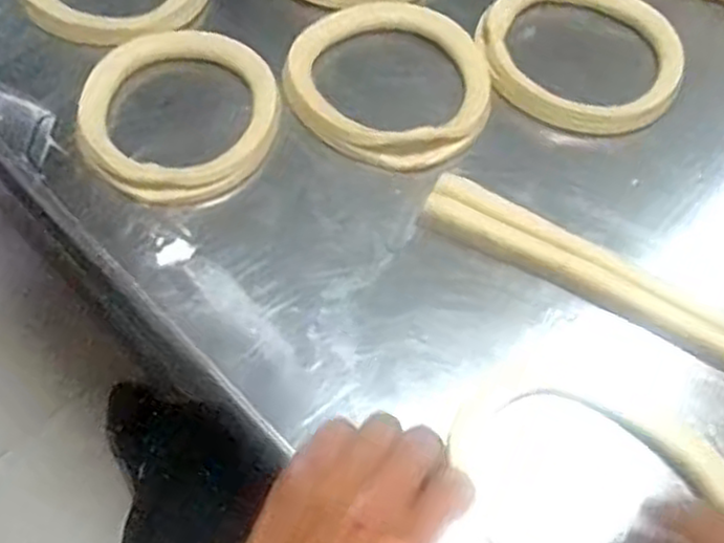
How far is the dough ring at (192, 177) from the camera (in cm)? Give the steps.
Edge pixels: (76, 114), (280, 114)
Real span: about 13.3 cm
Span in pixels = 280 - 76 = 204 px
Focal length: about 780 px
Distance from the camera = focal length * real span / span in pixels = 780 * 13.3 / 204 = 50.9 cm
